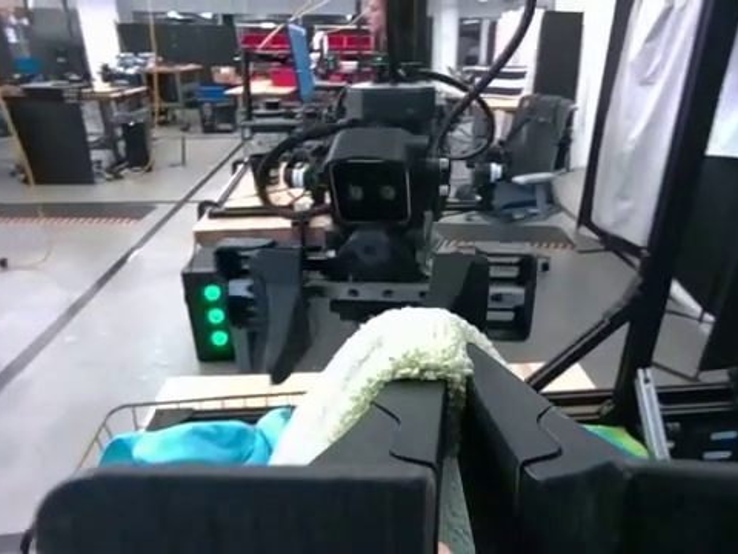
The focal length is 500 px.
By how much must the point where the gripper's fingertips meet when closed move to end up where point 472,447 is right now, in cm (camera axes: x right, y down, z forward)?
(-0.1, 0.8, -2.7)

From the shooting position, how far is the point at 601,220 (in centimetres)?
389.0

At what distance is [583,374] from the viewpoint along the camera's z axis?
87.9 cm

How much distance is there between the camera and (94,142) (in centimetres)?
533.5

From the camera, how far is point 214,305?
2352 mm

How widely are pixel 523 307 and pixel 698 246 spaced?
3.179 meters

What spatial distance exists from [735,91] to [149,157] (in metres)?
5.378

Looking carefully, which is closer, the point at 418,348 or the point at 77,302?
the point at 418,348

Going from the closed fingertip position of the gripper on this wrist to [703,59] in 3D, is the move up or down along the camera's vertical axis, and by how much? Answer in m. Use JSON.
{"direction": "up", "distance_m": 0.275}

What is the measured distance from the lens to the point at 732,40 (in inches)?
21.31

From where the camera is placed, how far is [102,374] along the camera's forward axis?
2471 mm

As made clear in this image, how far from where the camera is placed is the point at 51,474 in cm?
189.9

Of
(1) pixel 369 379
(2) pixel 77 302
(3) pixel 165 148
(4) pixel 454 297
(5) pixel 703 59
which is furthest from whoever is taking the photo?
(3) pixel 165 148

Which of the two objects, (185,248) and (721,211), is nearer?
(721,211)

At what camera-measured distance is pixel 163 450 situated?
55.0cm

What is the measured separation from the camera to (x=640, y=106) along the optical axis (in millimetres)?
3375

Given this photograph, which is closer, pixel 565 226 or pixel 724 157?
pixel 724 157

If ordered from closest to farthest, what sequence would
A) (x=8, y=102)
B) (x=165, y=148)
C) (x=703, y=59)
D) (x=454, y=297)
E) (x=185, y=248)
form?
1. (x=454, y=297)
2. (x=703, y=59)
3. (x=185, y=248)
4. (x=8, y=102)
5. (x=165, y=148)

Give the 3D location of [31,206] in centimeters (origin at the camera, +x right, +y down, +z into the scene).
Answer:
(-309.6, -64.2, 477.3)

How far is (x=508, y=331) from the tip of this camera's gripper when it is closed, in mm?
196

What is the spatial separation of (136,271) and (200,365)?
1.396m

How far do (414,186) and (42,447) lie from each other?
231.0 cm

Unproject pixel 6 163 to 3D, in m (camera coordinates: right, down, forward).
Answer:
(-3.599, -1.125, 5.189)

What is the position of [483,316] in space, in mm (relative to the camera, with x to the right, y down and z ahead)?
(63, 22, 270)

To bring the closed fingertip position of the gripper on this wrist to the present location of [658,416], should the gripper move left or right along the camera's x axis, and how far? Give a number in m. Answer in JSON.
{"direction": "right", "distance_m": 0.410}

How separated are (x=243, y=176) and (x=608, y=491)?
245.4 centimetres

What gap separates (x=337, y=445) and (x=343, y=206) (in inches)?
9.11
